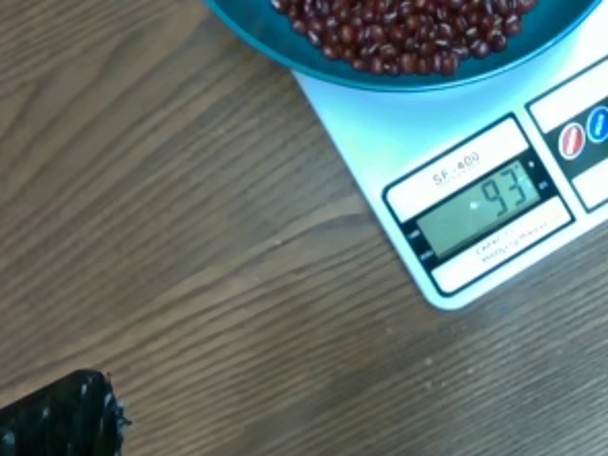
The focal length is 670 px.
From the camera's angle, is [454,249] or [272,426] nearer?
[454,249]

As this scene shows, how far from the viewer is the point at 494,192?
282 mm

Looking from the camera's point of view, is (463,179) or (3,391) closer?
(463,179)

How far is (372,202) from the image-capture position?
11.42 inches

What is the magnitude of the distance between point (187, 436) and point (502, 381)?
14.5 centimetres

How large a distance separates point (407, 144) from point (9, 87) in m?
0.196

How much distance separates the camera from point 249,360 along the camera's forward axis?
1.055 ft

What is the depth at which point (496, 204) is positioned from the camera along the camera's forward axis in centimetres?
28.3

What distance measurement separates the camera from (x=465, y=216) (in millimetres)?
285

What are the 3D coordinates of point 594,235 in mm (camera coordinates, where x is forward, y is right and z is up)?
(288, 132, -4)

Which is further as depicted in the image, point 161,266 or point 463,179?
point 161,266

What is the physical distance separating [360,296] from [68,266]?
0.449 feet

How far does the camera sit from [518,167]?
279 millimetres

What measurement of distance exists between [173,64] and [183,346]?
13.2 centimetres

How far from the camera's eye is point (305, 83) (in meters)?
0.294

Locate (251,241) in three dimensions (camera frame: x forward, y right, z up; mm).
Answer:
(322, -22, -6)

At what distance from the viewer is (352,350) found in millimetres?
312
